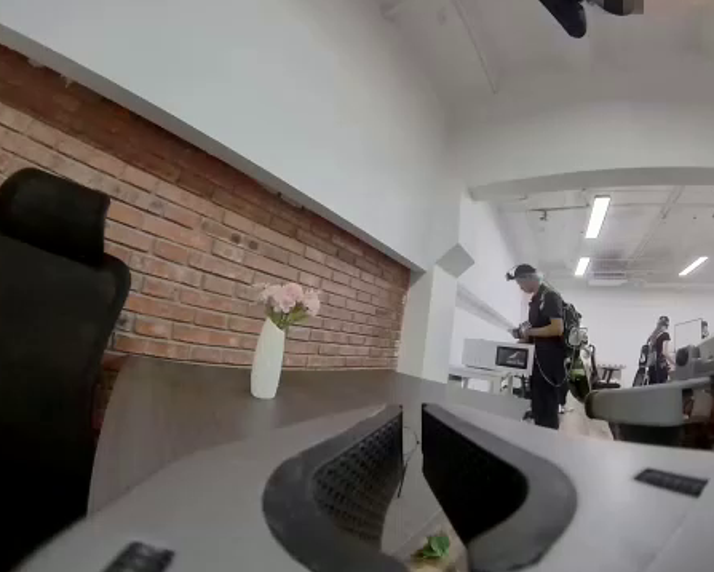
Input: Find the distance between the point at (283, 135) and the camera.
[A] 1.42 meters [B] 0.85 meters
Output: B
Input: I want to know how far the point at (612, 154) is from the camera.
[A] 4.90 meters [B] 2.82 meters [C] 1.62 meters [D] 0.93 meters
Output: D
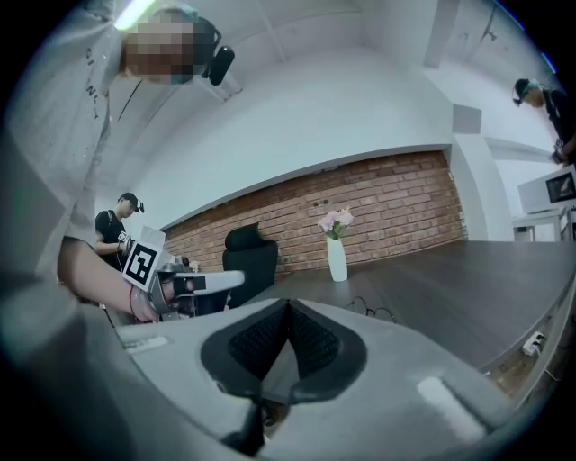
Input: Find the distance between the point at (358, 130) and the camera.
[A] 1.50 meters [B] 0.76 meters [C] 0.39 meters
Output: B
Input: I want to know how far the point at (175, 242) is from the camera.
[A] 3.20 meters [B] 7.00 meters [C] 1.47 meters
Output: C
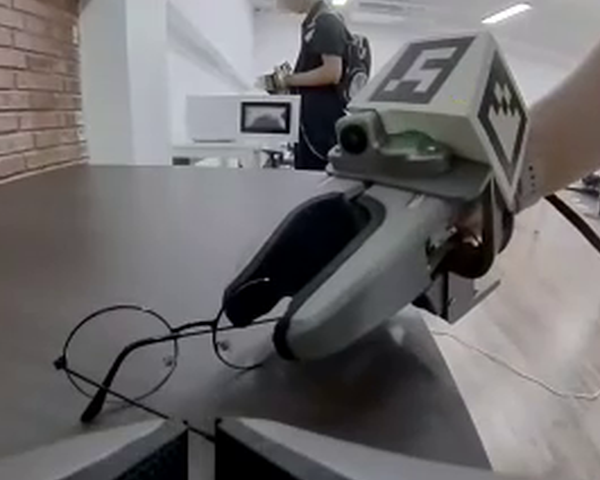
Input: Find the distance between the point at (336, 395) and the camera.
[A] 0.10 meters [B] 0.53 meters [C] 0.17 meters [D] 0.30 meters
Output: C
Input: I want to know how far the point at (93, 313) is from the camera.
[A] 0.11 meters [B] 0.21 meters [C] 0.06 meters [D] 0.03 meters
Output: B
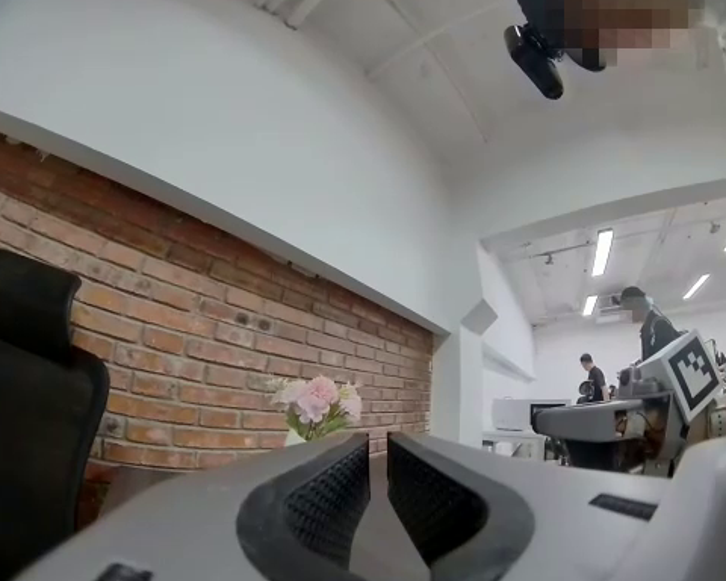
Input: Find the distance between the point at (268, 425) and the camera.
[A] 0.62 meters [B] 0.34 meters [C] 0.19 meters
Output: A
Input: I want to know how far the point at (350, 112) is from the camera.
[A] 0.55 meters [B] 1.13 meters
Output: B
